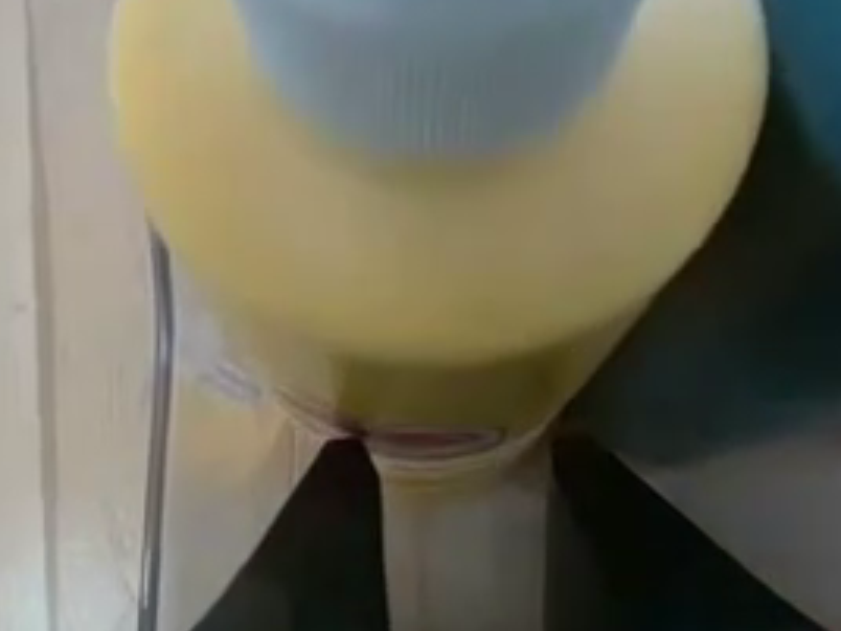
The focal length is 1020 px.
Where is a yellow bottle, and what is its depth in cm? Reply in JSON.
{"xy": [440, 39], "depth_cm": 5.3}
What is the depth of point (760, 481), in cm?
20.3
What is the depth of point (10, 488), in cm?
21.2
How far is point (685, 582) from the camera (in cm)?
7.6
